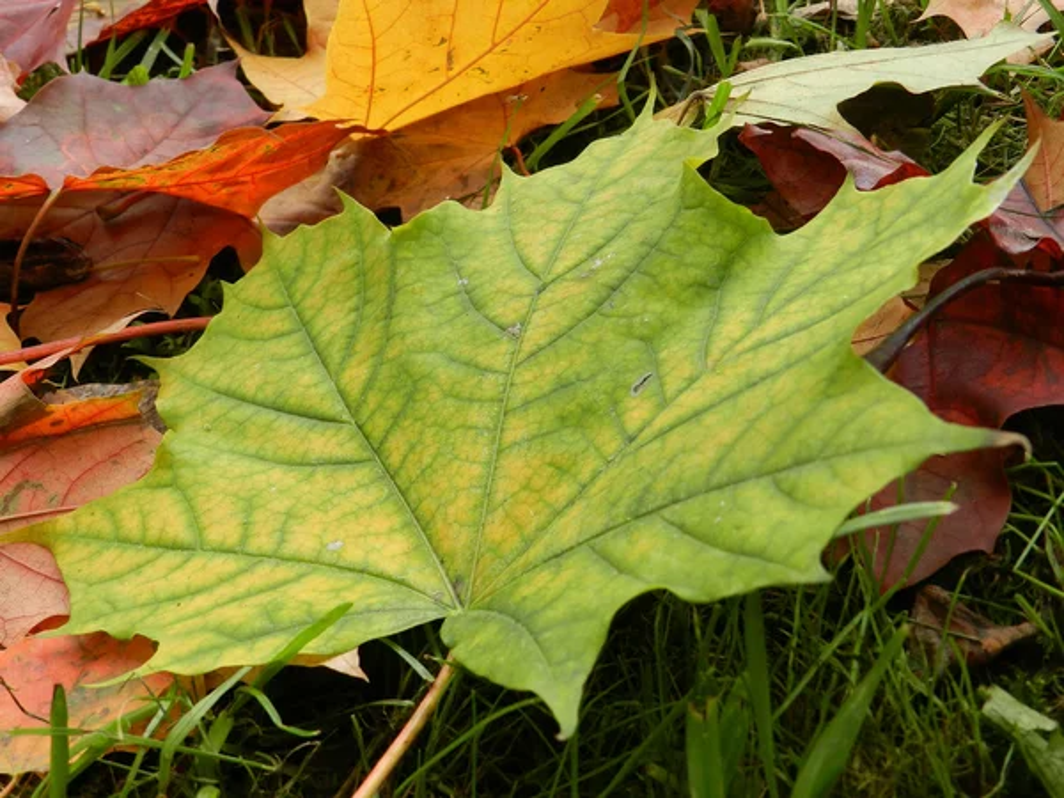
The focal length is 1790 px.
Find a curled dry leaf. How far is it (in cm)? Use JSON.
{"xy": [859, 75], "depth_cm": 34.7}
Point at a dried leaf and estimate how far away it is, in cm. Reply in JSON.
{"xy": [958, 630], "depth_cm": 29.1}
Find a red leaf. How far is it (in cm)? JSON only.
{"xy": [231, 169], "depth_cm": 35.2}
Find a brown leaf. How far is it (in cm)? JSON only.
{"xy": [435, 153], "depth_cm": 37.8}
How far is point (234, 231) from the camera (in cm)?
37.2
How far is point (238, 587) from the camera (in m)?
0.284
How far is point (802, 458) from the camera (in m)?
0.249
